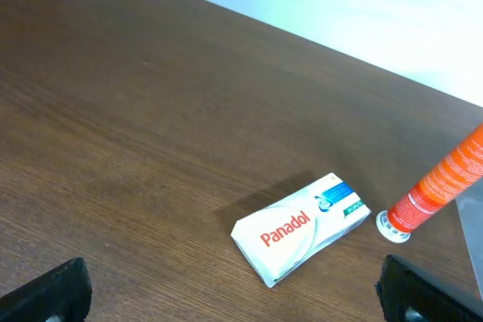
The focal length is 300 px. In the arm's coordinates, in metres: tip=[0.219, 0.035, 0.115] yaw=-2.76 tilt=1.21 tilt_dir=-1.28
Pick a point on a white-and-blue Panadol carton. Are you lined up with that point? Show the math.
White-and-blue Panadol carton: at (280, 235)
Where the gripper would land if lowered straight down: below the image
Offset right in the image ≈ 0.060 m
Offset up in the image ≈ 0.077 m
Image right, in the arm's axes = (cos(yaw), sin(yaw)) = (cos(-2.76), sin(-2.76)) = (-0.928, -0.372)
Image up, in the arm's axes = (-sin(yaw), cos(yaw)) = (0.372, -0.928)
Move = offset right × image right + offset up × image up = 0.060 × (-0.928, -0.372) + 0.077 × (0.372, -0.928) = (-0.027, -0.094) m
New position = tip + move = (0.219, 0.035) + (-0.027, -0.094) = (0.192, -0.059) m
Distance to move = √((-0.027)² + (-0.094)²) = 0.098 m
Lined up (within 0.02 m)? 0.098 ≥ 0.02, so no
